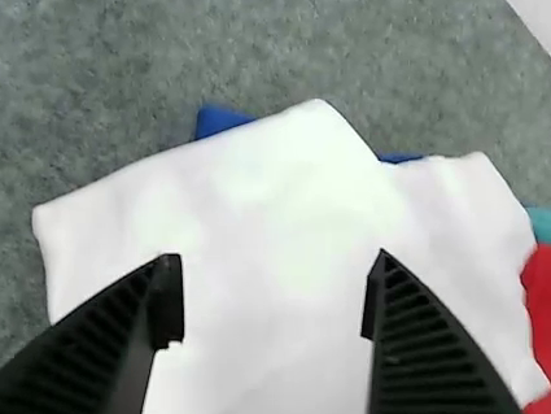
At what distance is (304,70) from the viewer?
1.045 ft

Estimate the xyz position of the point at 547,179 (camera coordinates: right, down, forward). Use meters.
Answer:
(0.158, -0.017, 0.367)

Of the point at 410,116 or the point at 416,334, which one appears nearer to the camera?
the point at 416,334

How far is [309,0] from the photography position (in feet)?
1.095

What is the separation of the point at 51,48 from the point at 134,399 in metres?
0.209

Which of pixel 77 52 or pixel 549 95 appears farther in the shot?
pixel 549 95

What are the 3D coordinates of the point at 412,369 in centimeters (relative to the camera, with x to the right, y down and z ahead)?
(2.1, 2.5, 9.5)

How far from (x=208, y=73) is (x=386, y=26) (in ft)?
0.391

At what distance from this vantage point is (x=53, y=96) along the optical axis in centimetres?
25.8

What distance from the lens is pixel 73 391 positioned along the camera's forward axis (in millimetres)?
88

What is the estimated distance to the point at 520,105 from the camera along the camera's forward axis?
1.238 feet

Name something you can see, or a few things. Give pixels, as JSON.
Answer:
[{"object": "blue shirt", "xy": [219, 118]}, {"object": "folded white cotton shirt", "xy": [261, 183]}]

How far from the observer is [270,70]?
310 millimetres

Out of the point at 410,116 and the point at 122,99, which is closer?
the point at 122,99

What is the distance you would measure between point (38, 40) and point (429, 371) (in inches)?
9.31

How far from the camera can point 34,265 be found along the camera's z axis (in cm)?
23.4

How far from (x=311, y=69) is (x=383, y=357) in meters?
0.244

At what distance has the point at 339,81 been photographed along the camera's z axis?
326 millimetres
